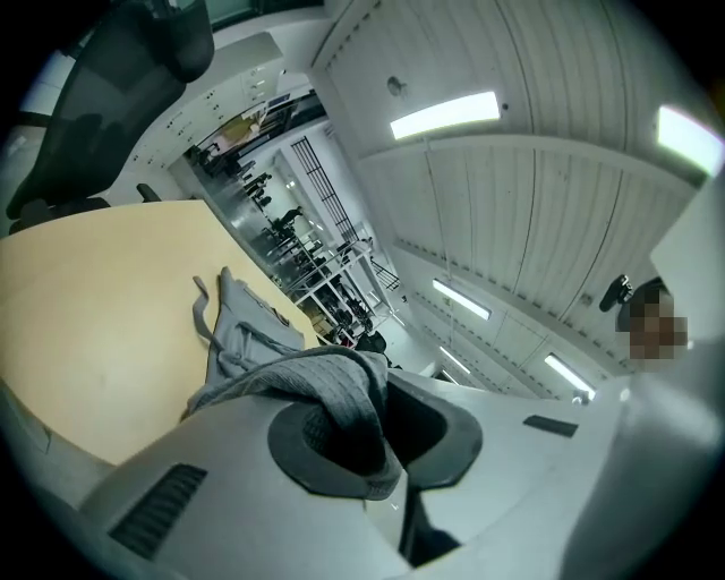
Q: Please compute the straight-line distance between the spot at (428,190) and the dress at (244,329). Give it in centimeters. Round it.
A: 260
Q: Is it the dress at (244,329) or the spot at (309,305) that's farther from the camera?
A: spot at (309,305)
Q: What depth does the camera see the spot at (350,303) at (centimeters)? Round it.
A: 356
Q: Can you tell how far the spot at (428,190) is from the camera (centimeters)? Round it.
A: 215
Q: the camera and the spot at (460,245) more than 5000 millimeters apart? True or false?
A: false
